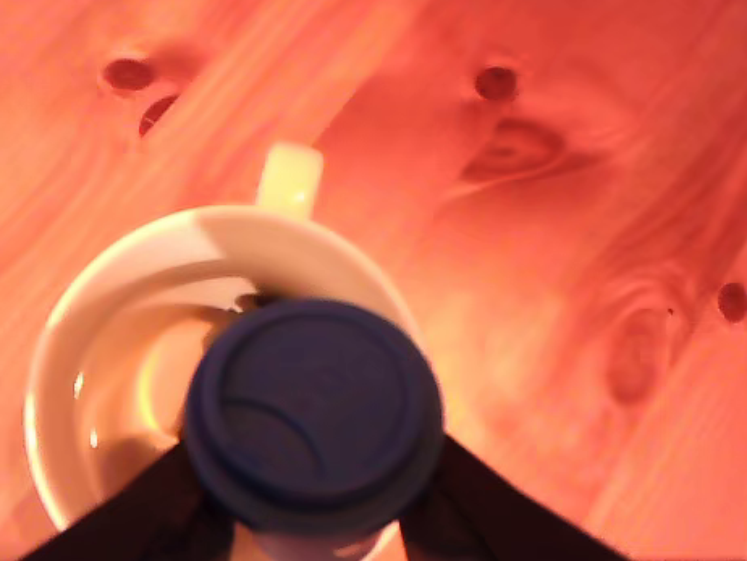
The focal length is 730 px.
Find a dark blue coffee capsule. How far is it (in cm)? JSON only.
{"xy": [314, 414], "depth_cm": 9.9}
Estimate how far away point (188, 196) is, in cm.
24.2
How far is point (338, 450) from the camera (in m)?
0.095
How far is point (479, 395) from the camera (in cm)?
23.3
